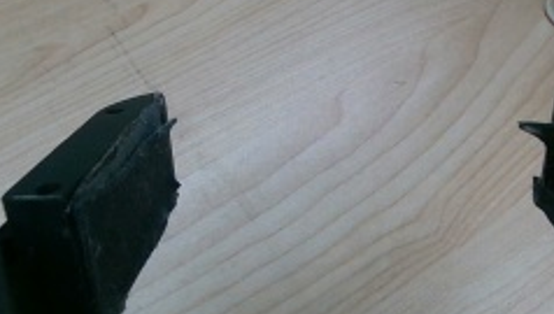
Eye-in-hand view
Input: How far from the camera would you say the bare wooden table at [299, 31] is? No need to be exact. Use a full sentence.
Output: Seen from the camera, the bare wooden table at [299, 31] lies at a depth of 10 inches.
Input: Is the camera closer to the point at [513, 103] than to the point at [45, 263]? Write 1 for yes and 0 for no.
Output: 0
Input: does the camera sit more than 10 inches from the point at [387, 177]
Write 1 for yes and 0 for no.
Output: 0
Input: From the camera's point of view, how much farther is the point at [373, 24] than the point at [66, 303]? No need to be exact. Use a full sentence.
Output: The point at [373, 24] sits deeper in the scene than the point at [66, 303], by 7 inches.
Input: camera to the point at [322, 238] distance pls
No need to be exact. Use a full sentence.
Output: As far as I can tell, the point at [322, 238] is 8 inches from the camera.
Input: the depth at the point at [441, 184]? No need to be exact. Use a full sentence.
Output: The image puts the point at [441, 184] at a depth of 8 inches.
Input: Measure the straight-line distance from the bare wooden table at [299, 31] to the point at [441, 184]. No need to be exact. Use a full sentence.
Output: The Euclidean distance from the bare wooden table at [299, 31] to the point at [441, 184] measures 4 inches.
